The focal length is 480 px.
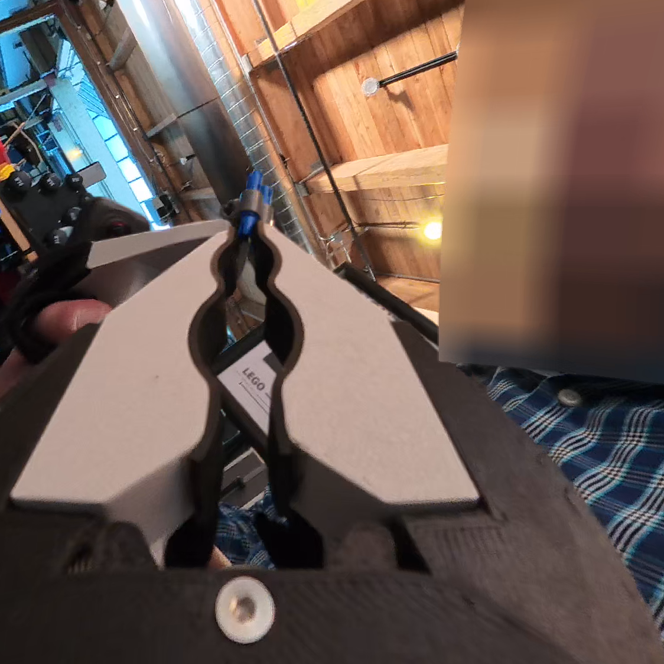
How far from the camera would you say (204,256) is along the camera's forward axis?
110 mm

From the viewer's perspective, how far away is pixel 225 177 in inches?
169.62

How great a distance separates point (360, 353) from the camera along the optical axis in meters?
0.090

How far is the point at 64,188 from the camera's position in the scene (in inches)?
62.88

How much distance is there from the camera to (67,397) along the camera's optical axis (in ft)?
0.241

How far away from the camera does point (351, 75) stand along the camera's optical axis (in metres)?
3.674

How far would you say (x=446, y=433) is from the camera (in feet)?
0.259

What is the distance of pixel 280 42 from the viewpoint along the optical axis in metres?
3.405

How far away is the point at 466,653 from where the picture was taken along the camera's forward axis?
0.174ft

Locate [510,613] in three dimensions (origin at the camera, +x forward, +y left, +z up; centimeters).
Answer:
(6.1, -1.8, -3.0)

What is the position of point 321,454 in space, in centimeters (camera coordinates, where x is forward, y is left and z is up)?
(7.2, 0.2, -1.7)

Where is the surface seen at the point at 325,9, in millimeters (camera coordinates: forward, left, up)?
(2942, 51, 2127)
